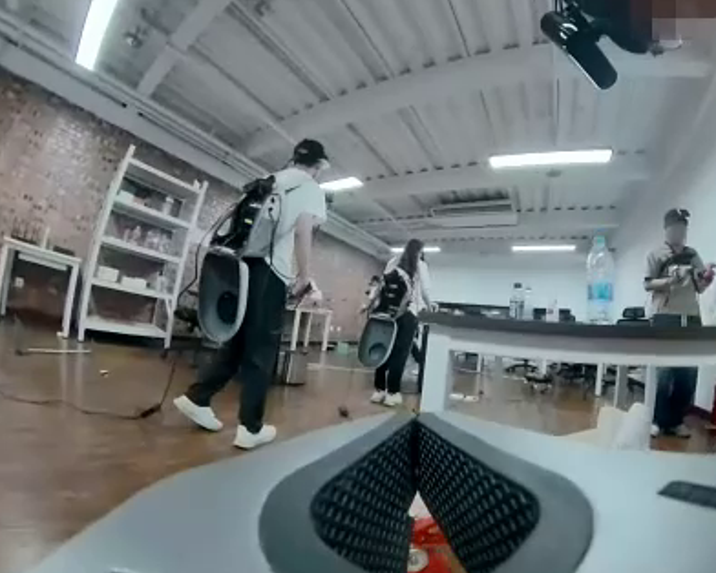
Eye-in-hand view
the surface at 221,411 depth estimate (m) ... 1.65
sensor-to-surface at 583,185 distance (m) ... 3.01
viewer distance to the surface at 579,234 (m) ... 3.81
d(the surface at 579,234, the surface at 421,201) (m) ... 2.99
